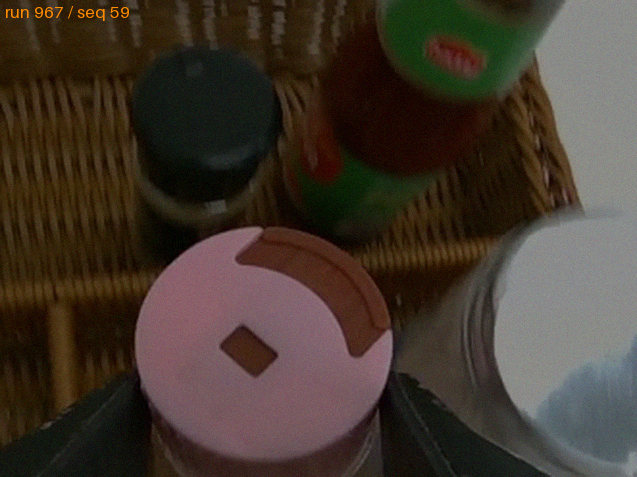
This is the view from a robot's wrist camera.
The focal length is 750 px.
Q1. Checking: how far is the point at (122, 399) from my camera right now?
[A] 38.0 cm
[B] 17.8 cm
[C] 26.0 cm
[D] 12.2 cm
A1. D

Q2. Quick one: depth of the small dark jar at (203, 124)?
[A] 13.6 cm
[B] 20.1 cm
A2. B

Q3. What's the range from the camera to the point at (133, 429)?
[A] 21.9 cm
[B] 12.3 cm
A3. B

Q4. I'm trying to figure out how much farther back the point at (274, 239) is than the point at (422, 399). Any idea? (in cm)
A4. 2.1 cm

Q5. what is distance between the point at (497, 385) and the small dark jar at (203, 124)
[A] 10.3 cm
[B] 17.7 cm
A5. A

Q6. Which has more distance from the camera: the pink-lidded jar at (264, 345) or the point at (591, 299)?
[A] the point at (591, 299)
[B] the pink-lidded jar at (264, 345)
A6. A

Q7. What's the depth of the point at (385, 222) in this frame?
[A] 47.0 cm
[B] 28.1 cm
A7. B

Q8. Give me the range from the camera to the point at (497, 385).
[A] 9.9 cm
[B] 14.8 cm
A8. B

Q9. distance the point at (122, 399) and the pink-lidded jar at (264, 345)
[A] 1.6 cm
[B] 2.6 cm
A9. B

